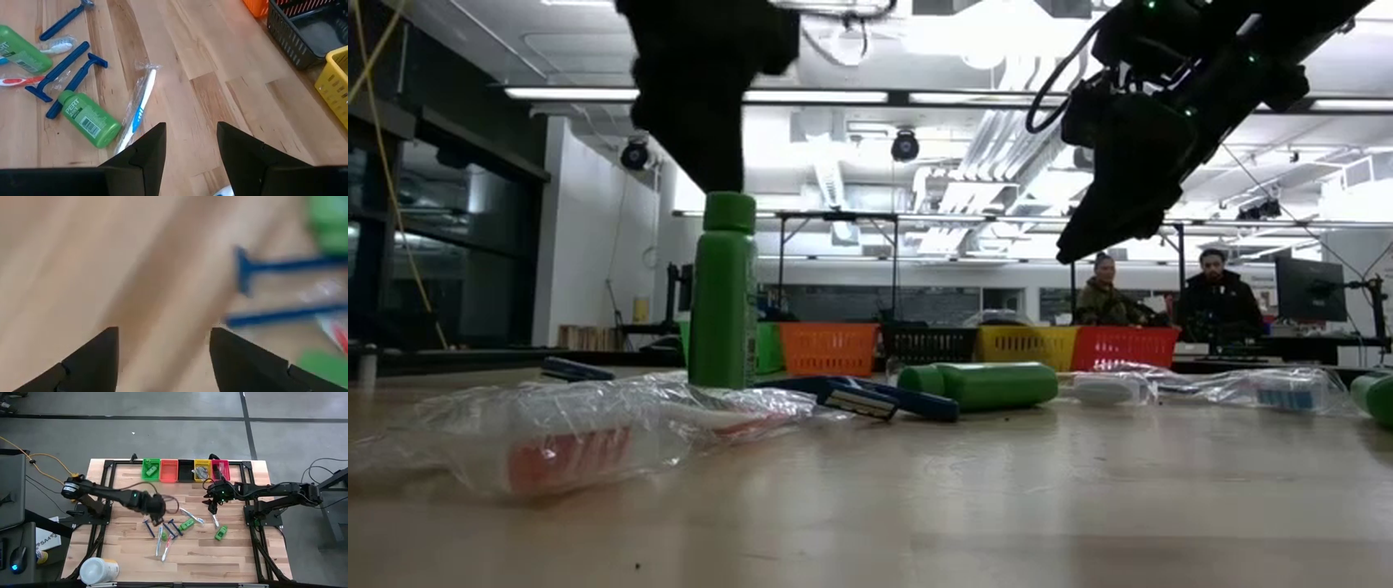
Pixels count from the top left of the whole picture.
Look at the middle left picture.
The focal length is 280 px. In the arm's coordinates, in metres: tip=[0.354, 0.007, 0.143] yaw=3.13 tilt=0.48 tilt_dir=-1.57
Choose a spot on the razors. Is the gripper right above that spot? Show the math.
Razors: pixel (300, 314)
Where the gripper would land: (151, 337)
Error right in the picture ≈ 0.123 m
Error up in the picture ≈ 0.018 m
Picture right, in the arm's axes = (cos(yaw), sin(yaw)) = (cos(3.13), sin(3.13)) = (-1.000, 0.012)
Picture up, in the arm's axes = (-sin(yaw), cos(yaw)) = (-0.012, -1.000)
Move = error right · picture right + error up · picture up = 0.123 · (-1.000, 0.012) + 0.018 · (-0.012, -1.000) = (-0.123, -0.017) m
Goal = tip + move = (0.354, 0.007) + (-0.123, -0.017) = (0.231, -0.010) m
Length of the move = √((-0.123)² + (-0.017)²) = 0.124 m
Lined up (within 0.02 m)? 0.124 ≥ 0.02, so no
